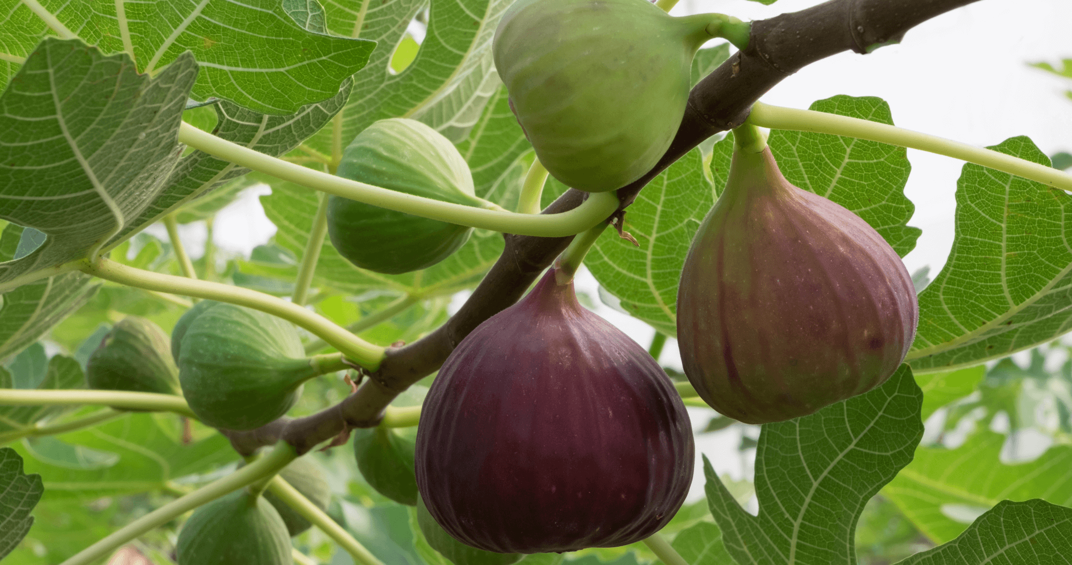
From the camera's viewpoint, the closer of the fig at pixel (789, 300) and the green unripe fig at pixel (243, 366) is the fig.
Width-wise, the fig at pixel (789, 300) comes in at 4.4 cm.
The physical width of the green unripe fig at pixel (243, 366) comes out to 3.2 cm.
The length of the pale green petiole at pixel (401, 200) is about 8.4 cm.
The depth of the pale green petiole at pixel (401, 200) is 26.4 cm.
